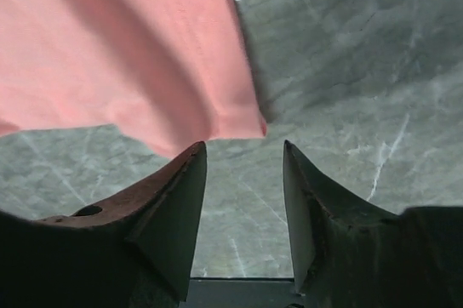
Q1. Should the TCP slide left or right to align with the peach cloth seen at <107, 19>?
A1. The peach cloth seen at <107, 19>? left.

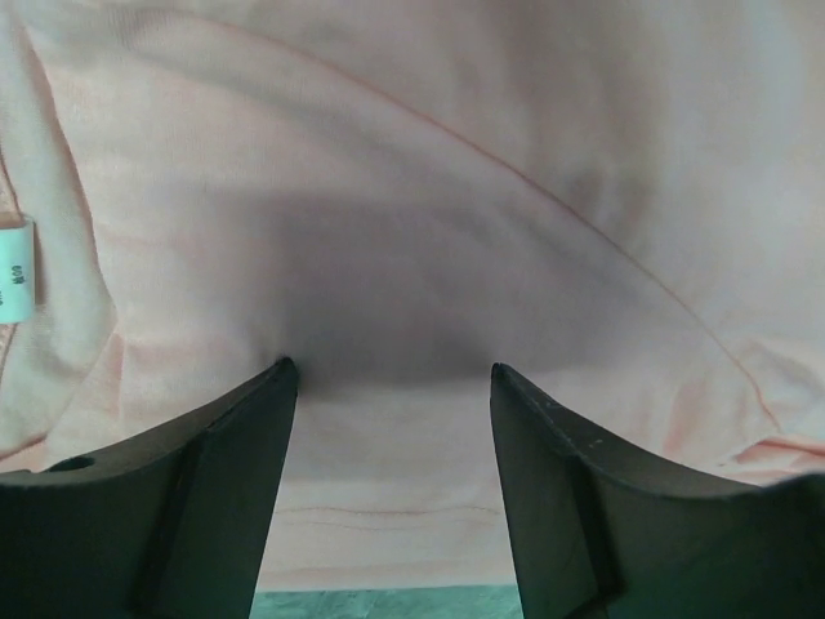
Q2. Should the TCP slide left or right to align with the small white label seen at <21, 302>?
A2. The small white label seen at <21, 302>? left.

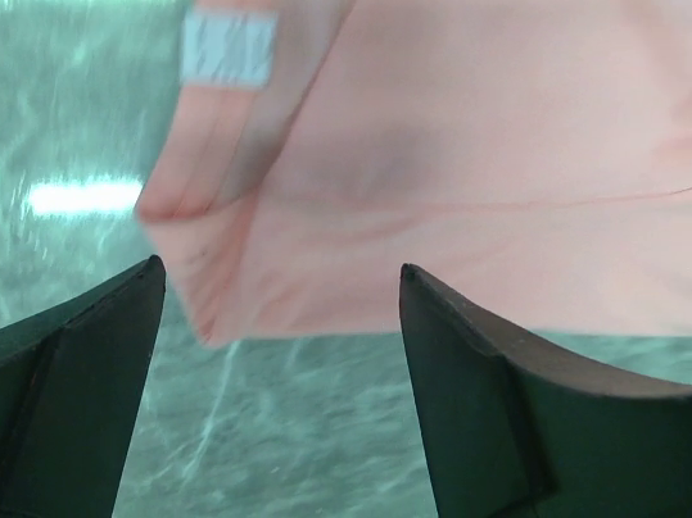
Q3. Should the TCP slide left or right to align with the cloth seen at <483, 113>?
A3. The cloth seen at <483, 113>? right.

